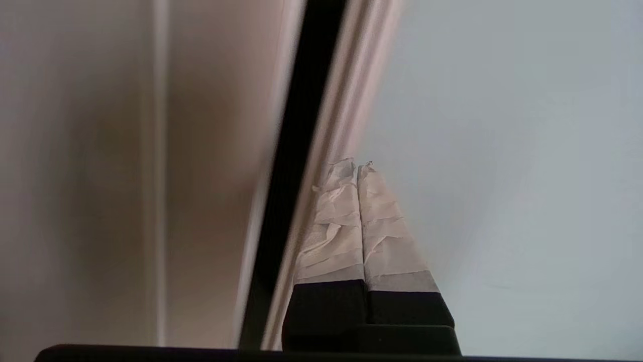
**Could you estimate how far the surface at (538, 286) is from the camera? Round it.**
Roughly 35 cm

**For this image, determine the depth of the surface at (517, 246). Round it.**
Roughly 32 cm

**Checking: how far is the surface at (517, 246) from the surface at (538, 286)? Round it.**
Roughly 7 cm

